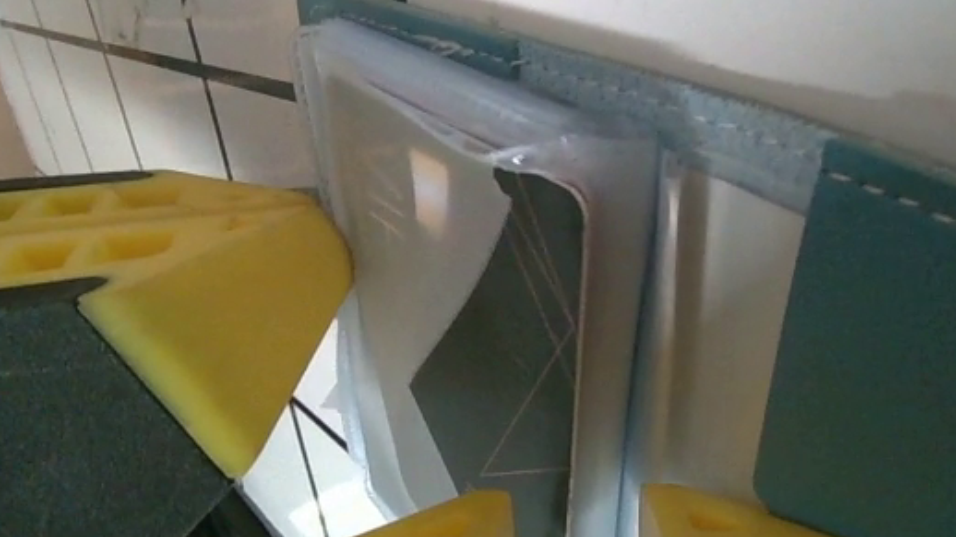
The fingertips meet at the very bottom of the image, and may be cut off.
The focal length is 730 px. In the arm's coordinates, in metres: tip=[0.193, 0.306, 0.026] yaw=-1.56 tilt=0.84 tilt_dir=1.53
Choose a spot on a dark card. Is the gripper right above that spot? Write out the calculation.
Dark card: pixel (521, 340)
Spot straight below the gripper: (588, 514)
Error right in the picture ≈ -0.011 m
Error up in the picture ≈ 0.021 m
Picture right, in the arm's axes = (cos(yaw), sin(yaw)) = (cos(-1.56), sin(-1.56)) = (0.011, -1.000)
Picture up, in the arm's axes = (-sin(yaw), cos(yaw)) = (1.000, 0.011)
Move = error right · picture right + error up · picture up = -0.011 · (0.011, -1.000) + 0.021 · (1.000, 0.011) = (0.021, 0.011) m
New position = tip + move = (0.193, 0.306) + (0.021, 0.011) = (0.214, 0.317) m
Length of the move = √(0.021² + 0.011²) = 0.024 m
Lined up (within 0.02 m)? 0.024 ≥ 0.02, so no
